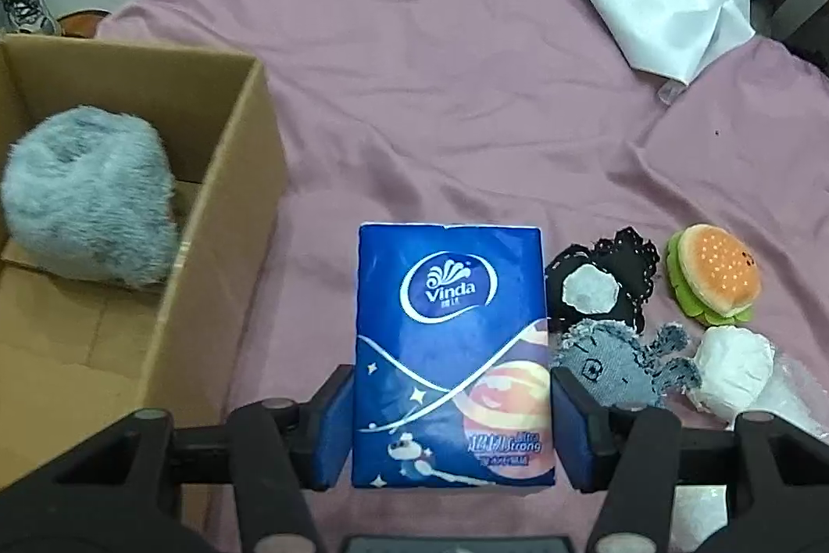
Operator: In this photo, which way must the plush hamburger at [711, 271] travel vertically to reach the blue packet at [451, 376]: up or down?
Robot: down
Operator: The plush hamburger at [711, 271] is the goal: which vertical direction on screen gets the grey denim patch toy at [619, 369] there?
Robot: up
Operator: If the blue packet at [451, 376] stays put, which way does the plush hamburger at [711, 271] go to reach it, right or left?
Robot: left
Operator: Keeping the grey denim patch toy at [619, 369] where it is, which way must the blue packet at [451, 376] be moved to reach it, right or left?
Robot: right
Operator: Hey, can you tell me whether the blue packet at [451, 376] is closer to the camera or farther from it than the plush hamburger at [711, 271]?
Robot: closer
